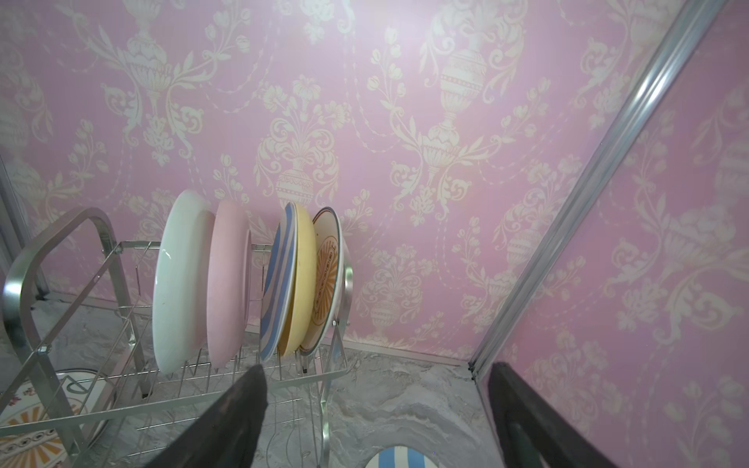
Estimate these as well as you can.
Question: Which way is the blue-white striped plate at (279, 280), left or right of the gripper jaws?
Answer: left

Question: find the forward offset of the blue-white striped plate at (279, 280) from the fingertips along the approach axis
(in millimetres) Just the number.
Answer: 198

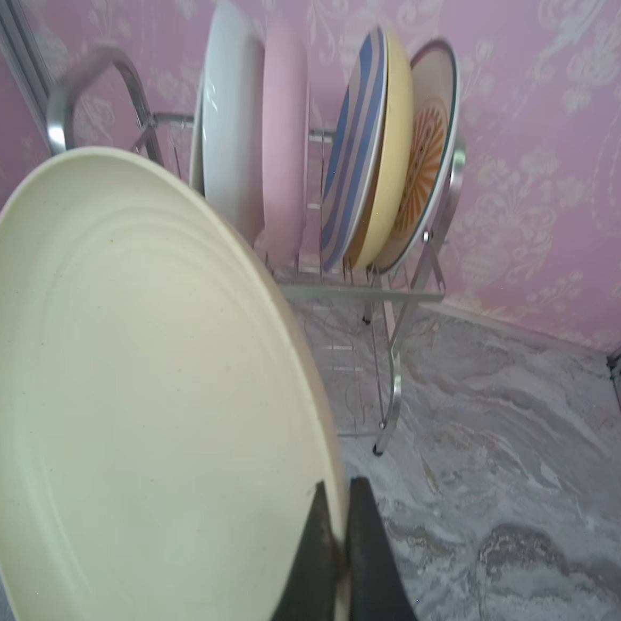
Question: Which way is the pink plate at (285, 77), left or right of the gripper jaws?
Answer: left

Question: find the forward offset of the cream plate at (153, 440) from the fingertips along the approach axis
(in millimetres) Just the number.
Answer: 40

